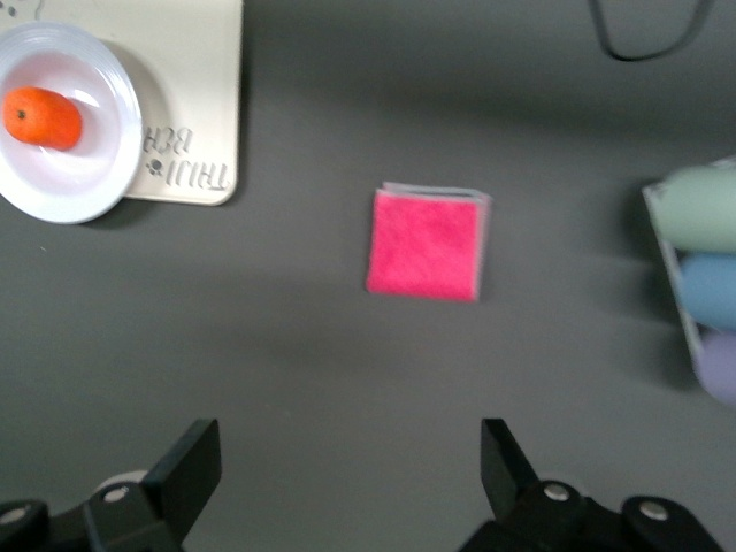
measured distance the spot at (98, 431) to the spot at (120, 129) (metres) = 0.401
the spot at (124, 359) range from camera (metres) = 0.578
the spot at (280, 174) depth value (metres) = 0.511
depth of the spot at (574, 224) (metres) = 0.474
distance camera to the spot at (98, 431) (metres) = 0.601
the spot at (198, 242) → the spot at (574, 224) length (metres) = 0.432
viewer distance to the spot at (120, 129) (metres) = 0.526
the spot at (198, 242) camera depth (metres) = 0.538
